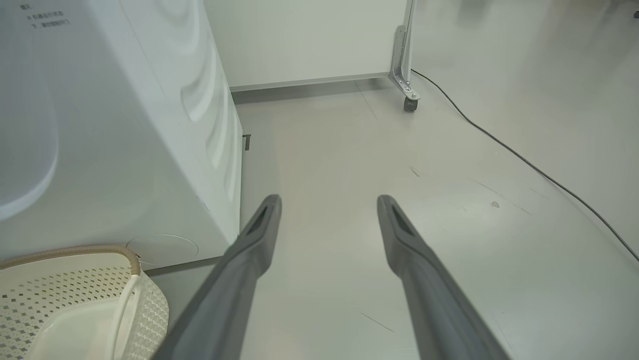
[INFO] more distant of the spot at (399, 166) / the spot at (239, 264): the spot at (399, 166)
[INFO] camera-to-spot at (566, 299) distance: 16.1 inches
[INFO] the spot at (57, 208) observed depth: 12.1 inches
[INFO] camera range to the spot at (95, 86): 8.7 inches
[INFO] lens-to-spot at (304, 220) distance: 22.0 inches
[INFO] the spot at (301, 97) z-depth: 37.5 inches
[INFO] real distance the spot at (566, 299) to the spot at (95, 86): 28.9 inches
